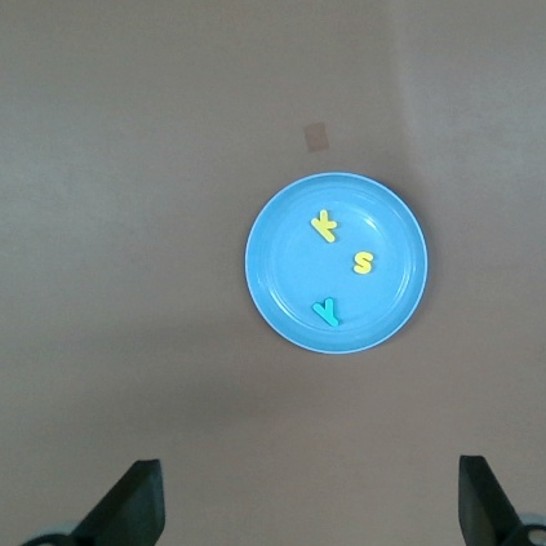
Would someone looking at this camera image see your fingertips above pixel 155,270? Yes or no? No.
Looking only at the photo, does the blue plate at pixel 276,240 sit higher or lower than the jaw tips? Higher.
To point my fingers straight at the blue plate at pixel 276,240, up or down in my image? Up.
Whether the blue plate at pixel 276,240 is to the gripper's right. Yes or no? No.
